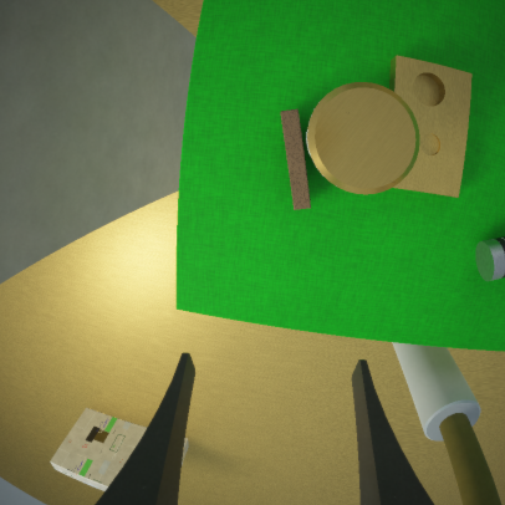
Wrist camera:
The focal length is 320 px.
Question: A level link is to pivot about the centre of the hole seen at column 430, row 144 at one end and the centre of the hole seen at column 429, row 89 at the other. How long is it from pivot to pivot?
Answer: 5 cm

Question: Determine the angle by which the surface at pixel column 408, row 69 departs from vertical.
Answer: 90 deg

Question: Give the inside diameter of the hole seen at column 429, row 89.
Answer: 3 cm

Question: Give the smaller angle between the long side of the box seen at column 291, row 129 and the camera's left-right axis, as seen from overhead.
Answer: 80 deg

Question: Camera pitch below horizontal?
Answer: 69 deg

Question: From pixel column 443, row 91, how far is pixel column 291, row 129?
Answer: 15 cm

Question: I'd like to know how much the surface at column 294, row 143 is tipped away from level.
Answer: 0 deg

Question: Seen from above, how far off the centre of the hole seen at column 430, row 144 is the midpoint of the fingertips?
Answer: 15 cm

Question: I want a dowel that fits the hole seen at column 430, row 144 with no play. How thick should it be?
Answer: 2 cm

